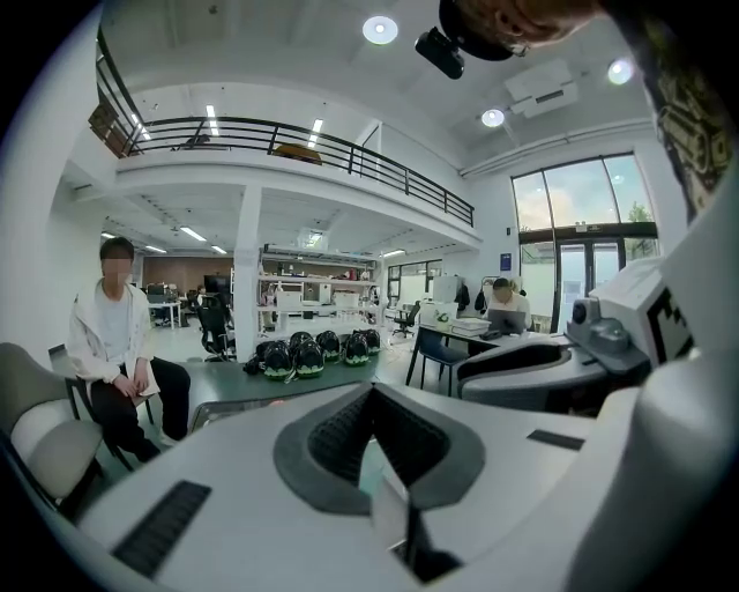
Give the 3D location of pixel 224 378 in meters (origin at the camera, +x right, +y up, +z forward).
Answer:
(-1.589, -0.890, 1.474)

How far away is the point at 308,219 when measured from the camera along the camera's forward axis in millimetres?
3585

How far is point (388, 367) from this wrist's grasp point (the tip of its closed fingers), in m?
2.434

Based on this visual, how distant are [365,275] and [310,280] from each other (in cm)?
103.4

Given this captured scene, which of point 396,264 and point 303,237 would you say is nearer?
point 303,237

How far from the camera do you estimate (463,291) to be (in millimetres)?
4576

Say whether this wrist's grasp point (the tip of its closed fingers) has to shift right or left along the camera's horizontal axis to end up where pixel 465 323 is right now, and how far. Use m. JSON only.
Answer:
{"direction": "right", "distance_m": 0.719}

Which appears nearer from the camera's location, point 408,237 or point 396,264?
point 408,237

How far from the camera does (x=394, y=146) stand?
10.602 ft

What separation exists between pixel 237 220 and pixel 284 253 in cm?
205.7

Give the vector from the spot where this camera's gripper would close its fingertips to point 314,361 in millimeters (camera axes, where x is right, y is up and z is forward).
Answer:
(-619, -655, 1705)

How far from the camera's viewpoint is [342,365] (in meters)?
2.251

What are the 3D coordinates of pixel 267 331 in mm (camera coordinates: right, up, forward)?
(-1562, -517, 2406)

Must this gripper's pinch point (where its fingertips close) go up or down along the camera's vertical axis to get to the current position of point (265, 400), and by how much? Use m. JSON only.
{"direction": "down", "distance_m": 0.299}

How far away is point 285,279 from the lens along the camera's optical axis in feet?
7.167

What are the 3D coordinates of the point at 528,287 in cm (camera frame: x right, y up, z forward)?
(396.7, 25.3, 347.3)

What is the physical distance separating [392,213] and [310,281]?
180.9 cm

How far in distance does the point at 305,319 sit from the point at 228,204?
4.907 meters

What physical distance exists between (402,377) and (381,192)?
9.220 ft

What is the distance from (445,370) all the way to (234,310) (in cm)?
283.1

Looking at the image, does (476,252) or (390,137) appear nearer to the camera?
(390,137)

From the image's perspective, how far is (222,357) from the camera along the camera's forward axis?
1.997 meters

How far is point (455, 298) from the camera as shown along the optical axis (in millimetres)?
4667

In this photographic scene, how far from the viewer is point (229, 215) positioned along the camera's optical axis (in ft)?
9.730

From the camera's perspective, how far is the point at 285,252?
8.268 feet

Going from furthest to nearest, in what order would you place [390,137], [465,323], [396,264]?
1. [396,264]
2. [390,137]
3. [465,323]

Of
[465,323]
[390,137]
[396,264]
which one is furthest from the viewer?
[396,264]
